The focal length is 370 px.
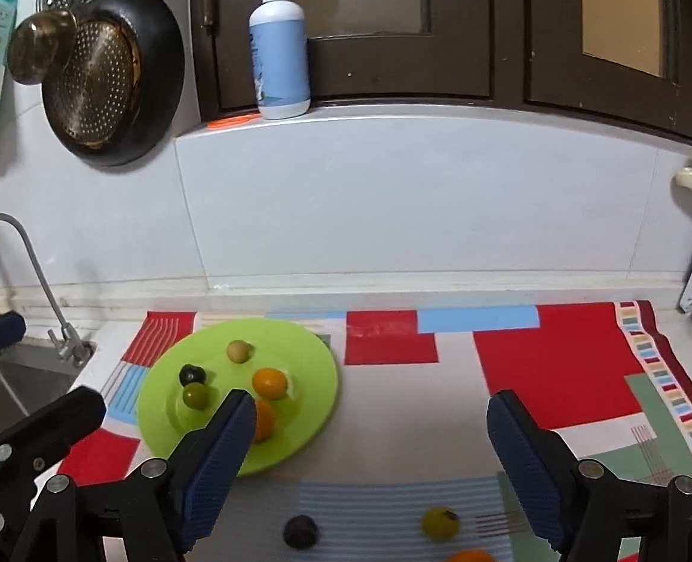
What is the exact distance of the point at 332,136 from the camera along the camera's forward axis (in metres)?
0.358

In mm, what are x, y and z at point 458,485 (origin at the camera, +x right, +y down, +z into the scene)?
(90, 168, 259)

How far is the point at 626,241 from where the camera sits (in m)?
0.382

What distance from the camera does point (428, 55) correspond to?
0.359 m

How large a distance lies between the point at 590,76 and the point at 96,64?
57.8cm

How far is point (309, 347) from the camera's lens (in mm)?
396

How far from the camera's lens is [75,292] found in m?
0.491

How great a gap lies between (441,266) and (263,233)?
215mm

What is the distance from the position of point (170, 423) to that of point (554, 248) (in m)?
0.478

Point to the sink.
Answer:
[2, 389]

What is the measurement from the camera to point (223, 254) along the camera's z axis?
1.453 ft

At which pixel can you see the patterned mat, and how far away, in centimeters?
[545,359], 36.4 centimeters

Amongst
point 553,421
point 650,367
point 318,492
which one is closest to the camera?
point 318,492

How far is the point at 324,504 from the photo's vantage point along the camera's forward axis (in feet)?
0.837

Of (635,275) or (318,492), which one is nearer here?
(318,492)

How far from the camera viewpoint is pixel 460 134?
34.5 centimetres

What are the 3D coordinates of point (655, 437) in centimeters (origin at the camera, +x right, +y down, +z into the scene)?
(31.0, 15.7, 24.7)

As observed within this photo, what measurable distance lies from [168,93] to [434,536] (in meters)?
0.469

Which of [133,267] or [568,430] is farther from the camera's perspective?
[133,267]
